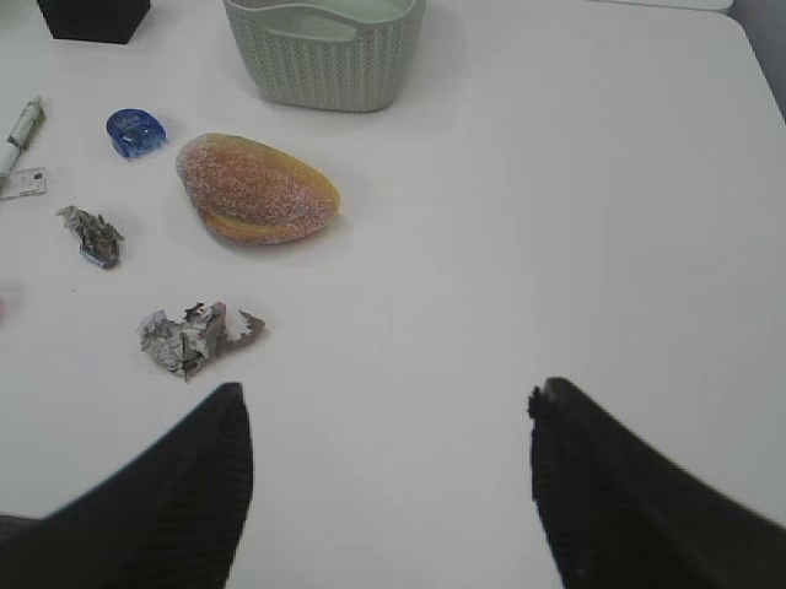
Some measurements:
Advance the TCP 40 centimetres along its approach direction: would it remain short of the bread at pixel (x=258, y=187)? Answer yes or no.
no

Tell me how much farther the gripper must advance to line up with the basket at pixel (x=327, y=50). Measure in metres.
0.378

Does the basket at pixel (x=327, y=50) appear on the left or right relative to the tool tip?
left

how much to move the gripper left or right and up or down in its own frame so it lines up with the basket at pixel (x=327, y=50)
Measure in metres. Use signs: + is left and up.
+0.039, +0.037

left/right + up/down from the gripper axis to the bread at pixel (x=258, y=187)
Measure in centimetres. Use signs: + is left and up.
+7.8, -3.6

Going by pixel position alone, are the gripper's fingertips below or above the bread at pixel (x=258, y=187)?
below

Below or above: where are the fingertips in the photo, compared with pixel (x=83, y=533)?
above

